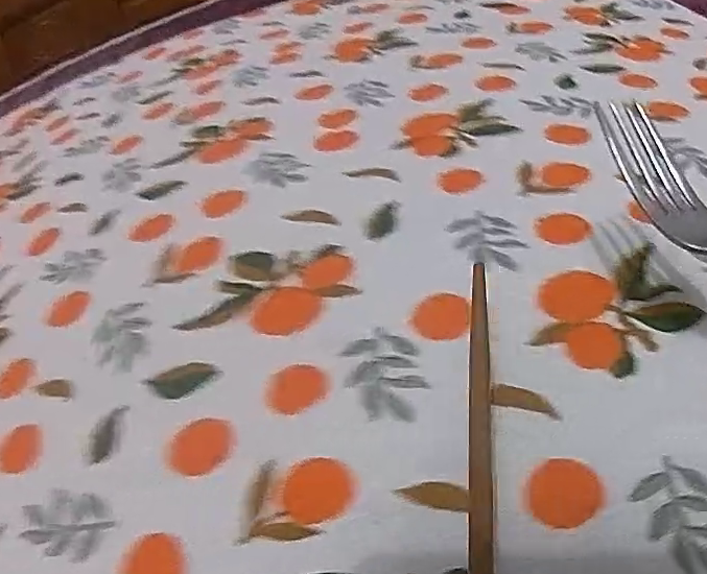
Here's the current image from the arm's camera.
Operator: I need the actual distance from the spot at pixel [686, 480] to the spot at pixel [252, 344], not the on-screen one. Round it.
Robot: 0.14m
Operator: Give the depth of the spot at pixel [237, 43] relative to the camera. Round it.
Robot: 0.47m
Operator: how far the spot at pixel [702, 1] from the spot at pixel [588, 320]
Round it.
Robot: 0.71m
